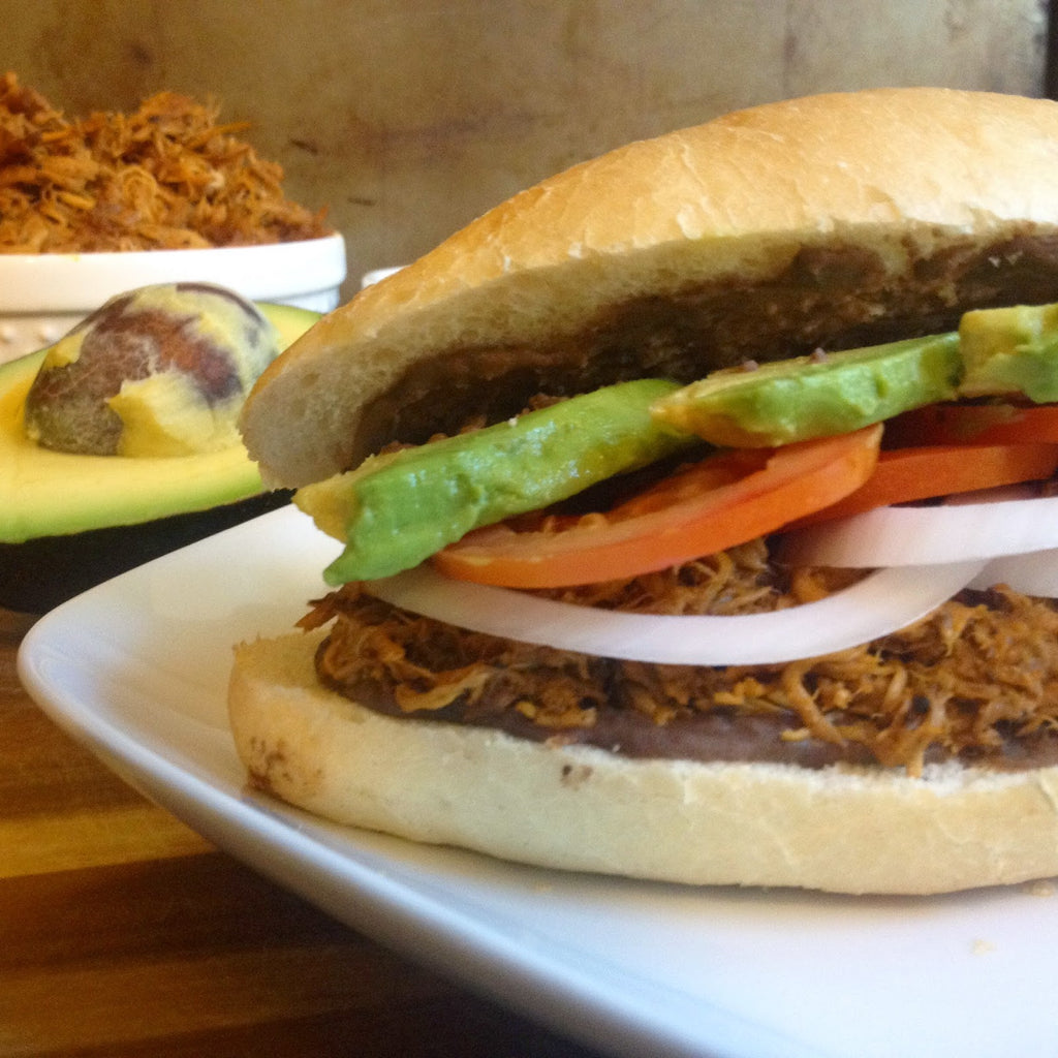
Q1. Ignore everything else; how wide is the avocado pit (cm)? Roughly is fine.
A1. 3 cm

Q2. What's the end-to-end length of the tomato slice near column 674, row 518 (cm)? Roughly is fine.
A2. 5 cm

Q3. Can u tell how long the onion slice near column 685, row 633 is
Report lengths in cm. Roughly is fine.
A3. 7 cm

